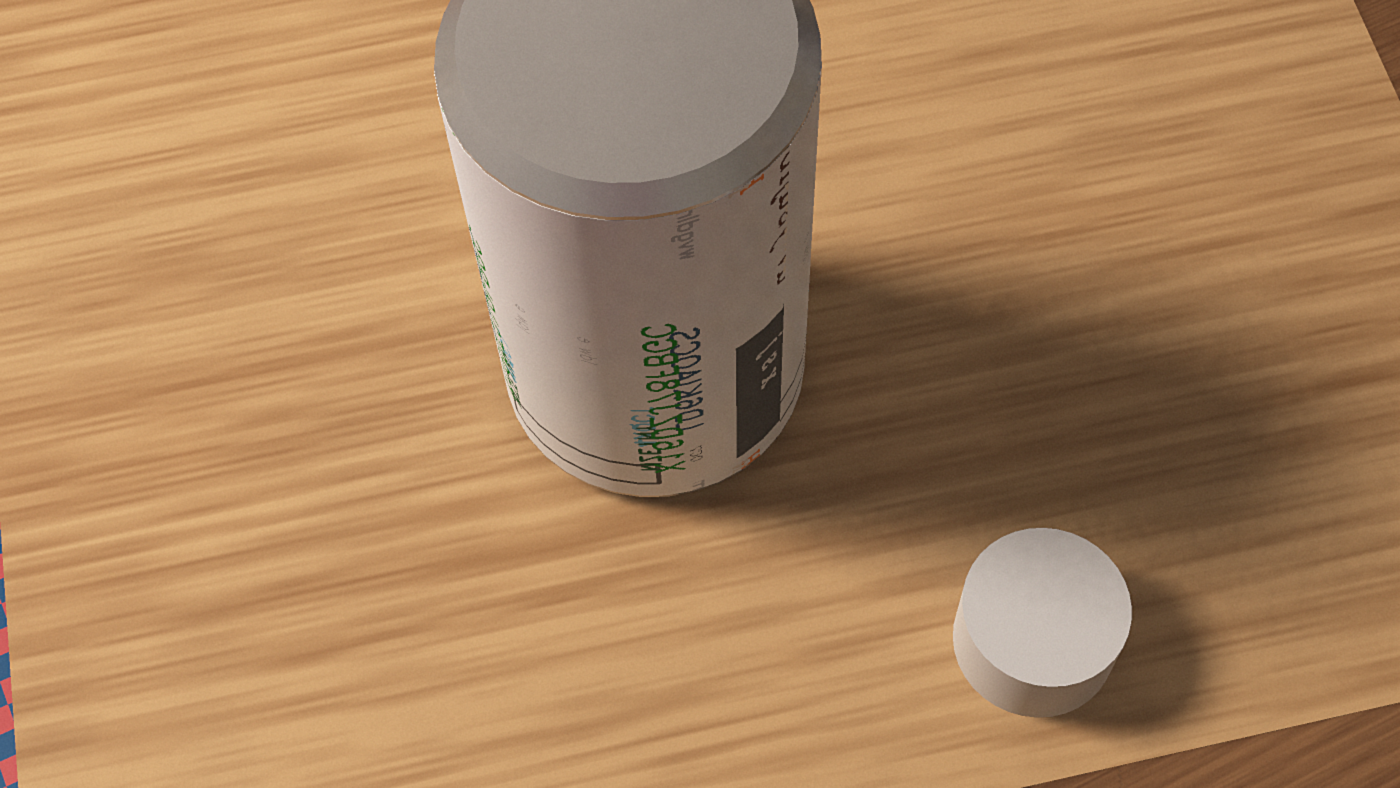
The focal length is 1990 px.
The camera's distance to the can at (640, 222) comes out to 32.6 cm.
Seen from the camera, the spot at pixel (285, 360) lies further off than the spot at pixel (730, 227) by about 11.1 cm.
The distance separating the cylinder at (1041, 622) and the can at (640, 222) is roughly 12.7 cm.
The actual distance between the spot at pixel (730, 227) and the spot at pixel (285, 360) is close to 15.0 cm.
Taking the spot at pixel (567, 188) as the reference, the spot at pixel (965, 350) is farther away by 12.1 cm.
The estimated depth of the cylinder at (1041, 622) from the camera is 39.5 cm.
